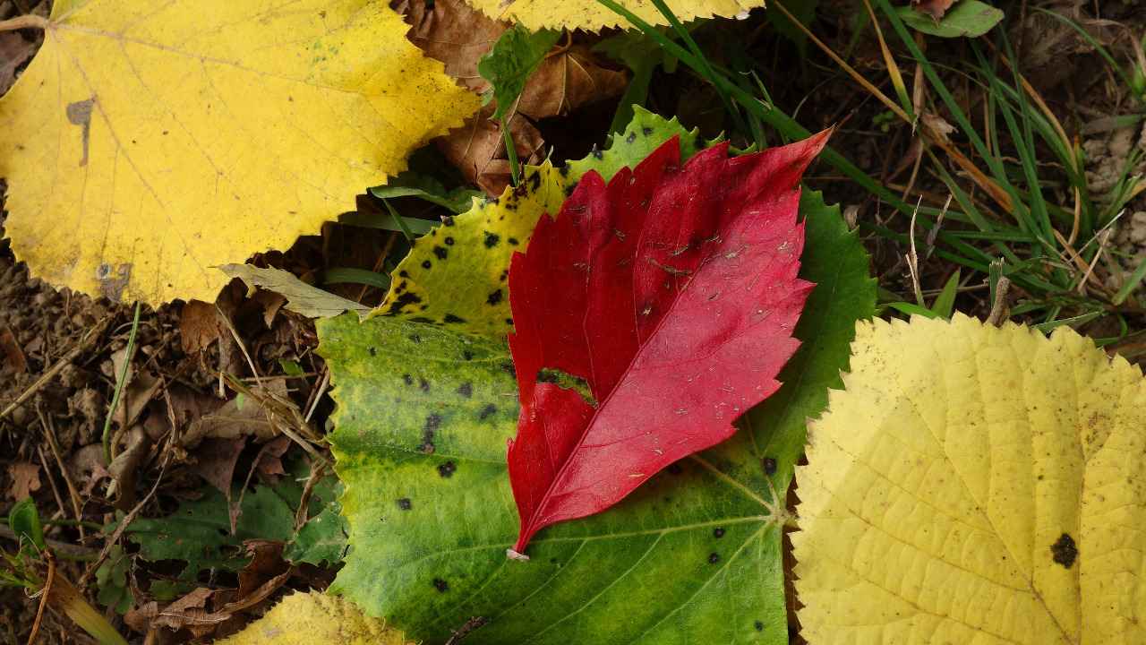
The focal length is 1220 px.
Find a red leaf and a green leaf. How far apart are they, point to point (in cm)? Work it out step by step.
Red leaf: at (652, 322), depth: about 22.2 cm
Green leaf: at (597, 560), depth: about 22.7 cm
Difference in the image plane: about 4.5 cm
Depth difference = 22.7 - 22.2 = 0.5 cm
Distance = sqrt(difference in the image plane^2 + depth difference^2) = sqrt(4.5^2 + 0.5^2) = 4.5 cm
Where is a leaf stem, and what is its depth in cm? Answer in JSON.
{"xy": [121, 386], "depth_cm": 26.8}
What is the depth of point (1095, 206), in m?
0.268
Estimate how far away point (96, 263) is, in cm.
25.0
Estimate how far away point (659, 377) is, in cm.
22.3
